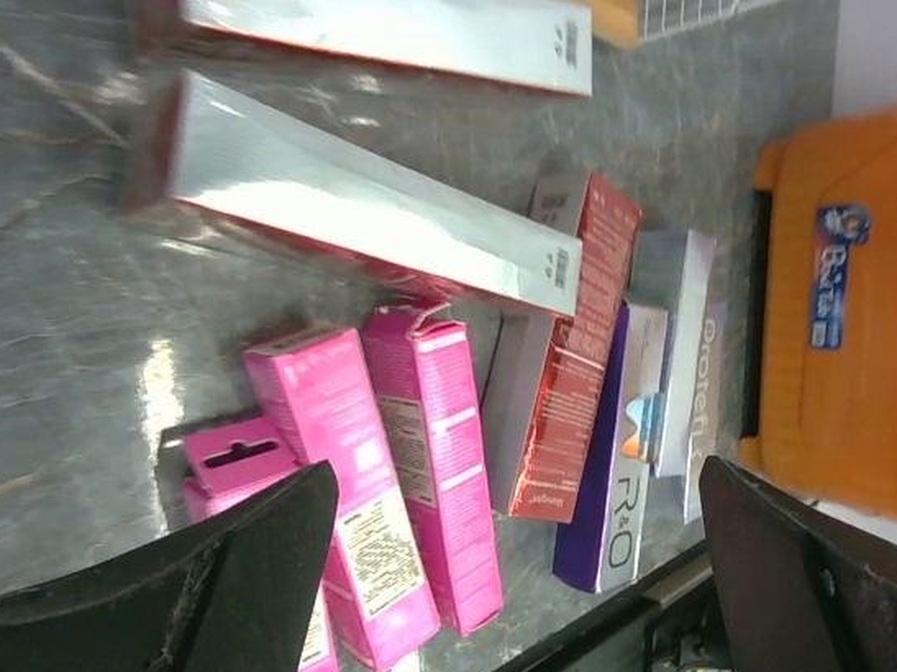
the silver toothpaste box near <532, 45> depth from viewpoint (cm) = 28.3
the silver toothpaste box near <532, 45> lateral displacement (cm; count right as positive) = +0.6
